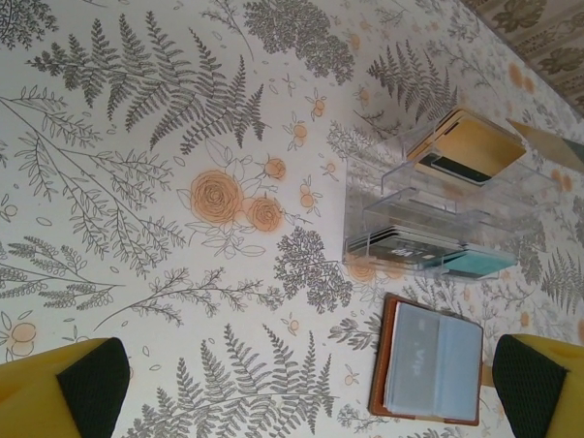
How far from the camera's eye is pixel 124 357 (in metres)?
0.10

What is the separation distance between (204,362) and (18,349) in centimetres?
10.6

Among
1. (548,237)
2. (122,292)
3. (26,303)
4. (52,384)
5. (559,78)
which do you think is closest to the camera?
(52,384)

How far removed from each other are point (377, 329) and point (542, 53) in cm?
57.6

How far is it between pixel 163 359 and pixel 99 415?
0.557 ft

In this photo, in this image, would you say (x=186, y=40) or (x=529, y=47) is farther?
(x=529, y=47)

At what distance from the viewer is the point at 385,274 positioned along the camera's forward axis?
35.9 centimetres

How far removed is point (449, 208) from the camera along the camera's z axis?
34.5 cm

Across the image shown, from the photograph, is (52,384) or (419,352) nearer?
(52,384)

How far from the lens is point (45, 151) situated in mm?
225

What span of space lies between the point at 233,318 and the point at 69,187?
137 millimetres

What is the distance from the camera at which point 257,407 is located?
27.3 centimetres

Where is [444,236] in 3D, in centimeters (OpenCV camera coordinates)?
(13.3, 1.6, 32.6)

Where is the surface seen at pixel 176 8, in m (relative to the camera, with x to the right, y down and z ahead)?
(-0.086, -0.158, 0.281)

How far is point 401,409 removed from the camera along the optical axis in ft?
1.09

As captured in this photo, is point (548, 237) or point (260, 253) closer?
point (260, 253)

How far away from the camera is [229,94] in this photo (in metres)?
0.29

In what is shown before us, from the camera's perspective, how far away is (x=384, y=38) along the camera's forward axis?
1.332 feet

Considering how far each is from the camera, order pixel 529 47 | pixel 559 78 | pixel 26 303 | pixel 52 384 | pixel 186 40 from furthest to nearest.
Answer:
pixel 559 78, pixel 529 47, pixel 186 40, pixel 26 303, pixel 52 384

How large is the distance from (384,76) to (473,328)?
0.946 ft

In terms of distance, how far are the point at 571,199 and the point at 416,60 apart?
15.66 inches

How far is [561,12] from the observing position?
21.05 inches

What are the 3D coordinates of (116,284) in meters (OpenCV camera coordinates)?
(-0.108, 0.040, 0.236)
